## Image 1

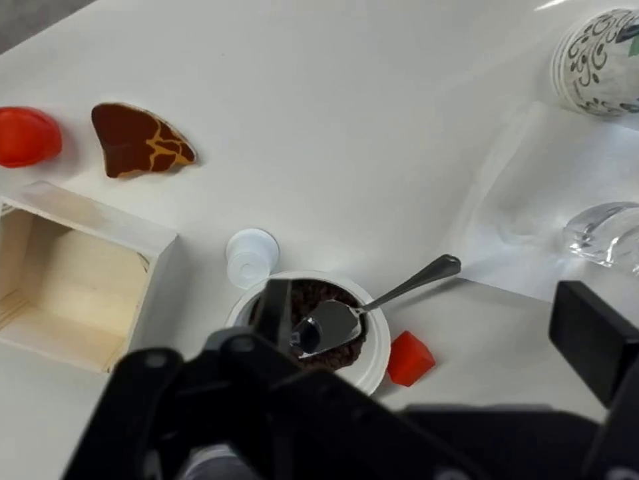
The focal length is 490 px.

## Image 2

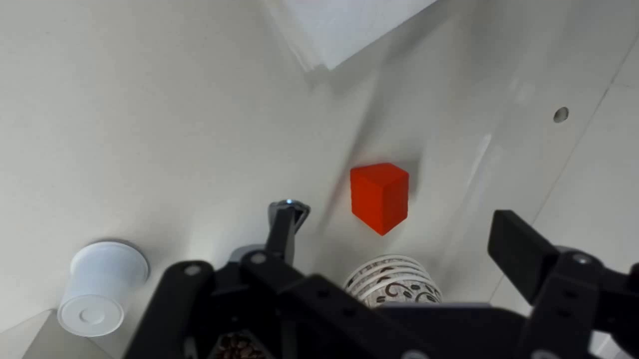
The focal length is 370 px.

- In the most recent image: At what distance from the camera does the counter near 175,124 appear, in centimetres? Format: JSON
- {"estimate_cm": 24.1}
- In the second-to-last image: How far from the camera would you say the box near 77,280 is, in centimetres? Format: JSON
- {"estimate_cm": 48.7}
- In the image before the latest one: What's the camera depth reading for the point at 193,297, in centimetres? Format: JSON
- {"estimate_cm": 49.5}
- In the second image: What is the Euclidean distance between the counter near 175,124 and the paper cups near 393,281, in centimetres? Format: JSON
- {"estimate_cm": 20.5}
